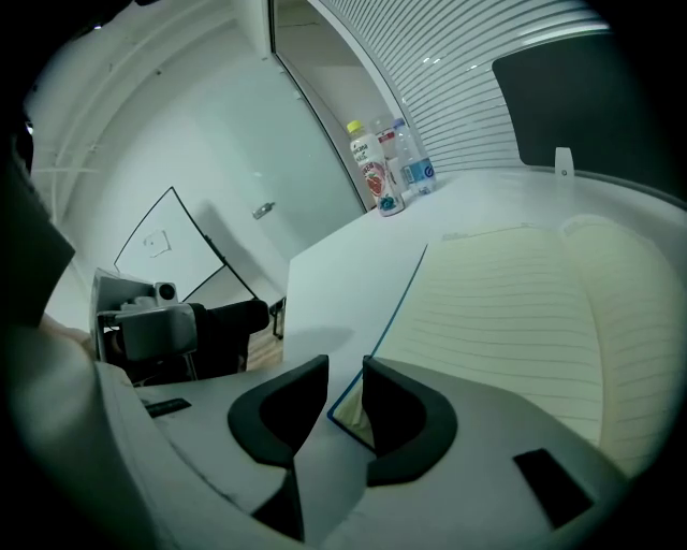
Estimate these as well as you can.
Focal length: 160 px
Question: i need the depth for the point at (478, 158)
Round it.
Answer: 1 foot

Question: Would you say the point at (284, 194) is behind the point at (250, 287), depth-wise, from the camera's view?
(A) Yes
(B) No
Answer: B

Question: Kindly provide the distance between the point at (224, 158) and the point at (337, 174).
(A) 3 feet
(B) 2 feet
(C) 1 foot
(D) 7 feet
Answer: A

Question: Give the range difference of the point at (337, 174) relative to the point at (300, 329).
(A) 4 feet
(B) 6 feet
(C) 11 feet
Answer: A

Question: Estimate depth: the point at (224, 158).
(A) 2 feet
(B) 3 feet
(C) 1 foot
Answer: B

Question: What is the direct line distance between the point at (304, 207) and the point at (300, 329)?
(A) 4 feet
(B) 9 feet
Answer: A

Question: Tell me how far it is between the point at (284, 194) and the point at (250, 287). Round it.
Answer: 3 feet

